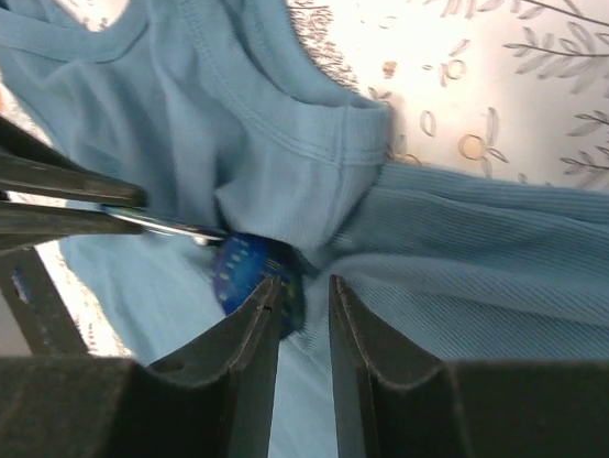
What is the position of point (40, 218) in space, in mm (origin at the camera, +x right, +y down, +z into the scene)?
(-76, -3, 123)

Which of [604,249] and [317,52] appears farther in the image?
[317,52]

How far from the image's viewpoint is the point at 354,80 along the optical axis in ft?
0.541

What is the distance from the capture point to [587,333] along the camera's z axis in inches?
5.22

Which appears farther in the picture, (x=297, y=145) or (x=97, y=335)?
(x=97, y=335)

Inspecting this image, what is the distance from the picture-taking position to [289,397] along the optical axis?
0.223 m

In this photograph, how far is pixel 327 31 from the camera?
16.7 centimetres

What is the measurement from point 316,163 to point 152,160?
10.1cm

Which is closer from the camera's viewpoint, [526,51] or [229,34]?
[526,51]

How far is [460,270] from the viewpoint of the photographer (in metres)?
0.151

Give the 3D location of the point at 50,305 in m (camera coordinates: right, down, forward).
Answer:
(-0.233, 0.070, 0.394)

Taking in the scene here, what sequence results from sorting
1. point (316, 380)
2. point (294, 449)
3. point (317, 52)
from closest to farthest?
1. point (317, 52)
2. point (316, 380)
3. point (294, 449)

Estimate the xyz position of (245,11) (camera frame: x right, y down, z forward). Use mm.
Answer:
(-25, -93, 184)

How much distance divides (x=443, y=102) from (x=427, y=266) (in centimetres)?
5.8

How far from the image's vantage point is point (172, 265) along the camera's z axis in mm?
257

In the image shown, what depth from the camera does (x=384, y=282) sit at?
0.171 m

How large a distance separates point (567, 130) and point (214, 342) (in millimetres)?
118

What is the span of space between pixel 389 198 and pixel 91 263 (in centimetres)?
22.9

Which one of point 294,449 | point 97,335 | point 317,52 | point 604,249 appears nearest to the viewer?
point 604,249

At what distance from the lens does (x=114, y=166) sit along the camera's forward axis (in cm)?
23.1

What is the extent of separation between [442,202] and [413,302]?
0.042 m

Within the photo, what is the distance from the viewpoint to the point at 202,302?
0.247 metres

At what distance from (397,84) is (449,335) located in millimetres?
95
